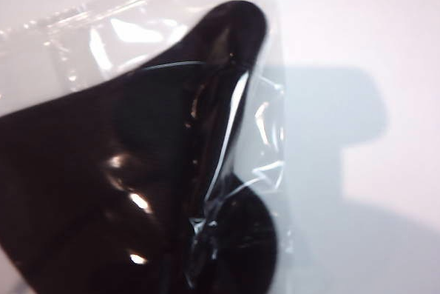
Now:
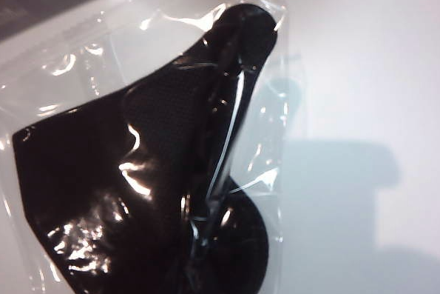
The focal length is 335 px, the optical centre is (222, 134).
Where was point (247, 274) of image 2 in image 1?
moved
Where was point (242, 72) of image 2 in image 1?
moved
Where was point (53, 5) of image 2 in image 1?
out of view
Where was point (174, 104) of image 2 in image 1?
moved
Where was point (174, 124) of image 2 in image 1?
moved
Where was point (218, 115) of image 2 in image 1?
moved
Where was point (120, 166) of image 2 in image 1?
moved
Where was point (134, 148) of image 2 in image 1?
moved
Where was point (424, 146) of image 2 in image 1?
out of view
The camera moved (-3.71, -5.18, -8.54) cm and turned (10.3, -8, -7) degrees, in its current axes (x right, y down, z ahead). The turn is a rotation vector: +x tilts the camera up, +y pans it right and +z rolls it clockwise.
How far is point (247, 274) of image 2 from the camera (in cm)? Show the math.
In image 1: it moved, so can't triangulate
Estimated depth ≈ 12.1 cm
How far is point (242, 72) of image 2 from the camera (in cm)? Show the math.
In image 1: it moved, so can't triangulate
Estimated depth ≈ 11.1 cm
